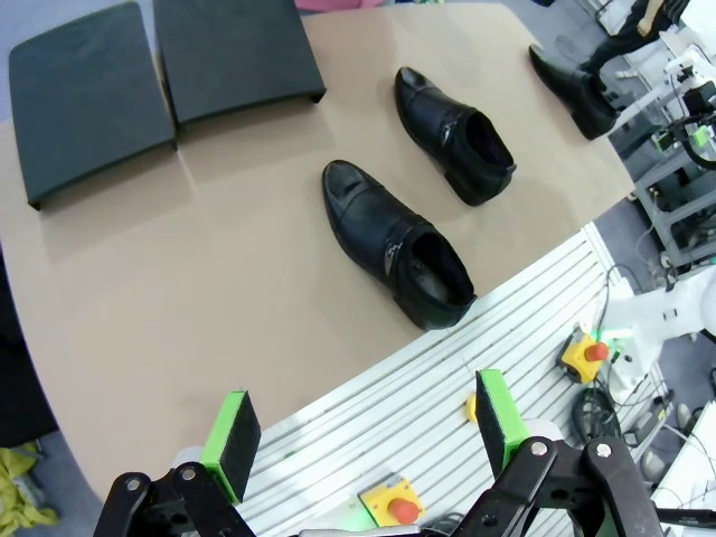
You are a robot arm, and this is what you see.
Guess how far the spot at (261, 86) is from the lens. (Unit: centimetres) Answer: 50.2 cm
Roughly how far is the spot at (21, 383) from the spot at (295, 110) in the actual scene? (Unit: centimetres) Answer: 88.5 cm
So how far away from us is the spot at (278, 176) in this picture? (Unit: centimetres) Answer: 55.0 cm
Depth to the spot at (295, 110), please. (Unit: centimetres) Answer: 58.7 cm
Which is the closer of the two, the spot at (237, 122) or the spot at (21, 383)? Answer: the spot at (237, 122)
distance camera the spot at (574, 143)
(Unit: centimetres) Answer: 77.6 cm
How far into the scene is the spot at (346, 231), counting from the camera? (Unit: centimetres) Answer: 53.1 cm
